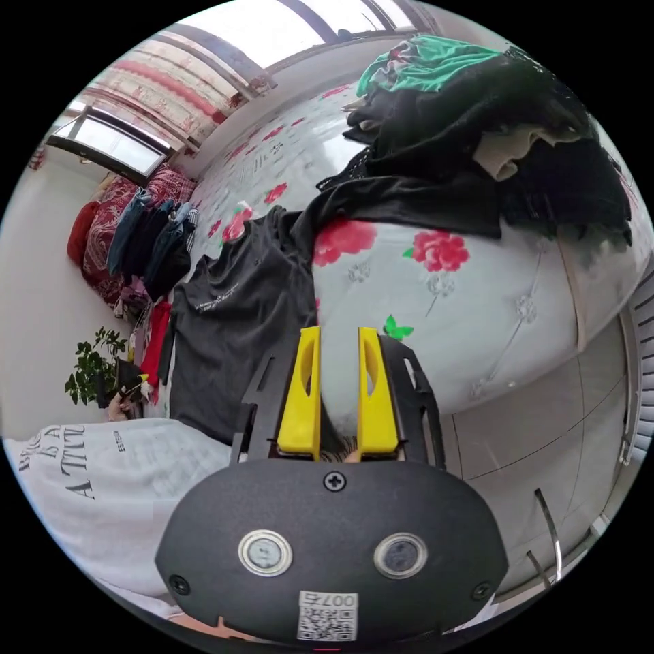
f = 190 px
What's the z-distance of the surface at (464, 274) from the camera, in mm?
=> 189 millimetres
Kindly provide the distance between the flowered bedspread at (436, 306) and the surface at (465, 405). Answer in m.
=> 0.121 metres
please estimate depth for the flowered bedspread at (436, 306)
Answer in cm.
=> 19.9 centimetres
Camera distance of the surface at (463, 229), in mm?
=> 194 millimetres
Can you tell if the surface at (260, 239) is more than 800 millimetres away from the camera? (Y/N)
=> N
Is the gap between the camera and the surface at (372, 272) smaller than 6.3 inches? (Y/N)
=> N
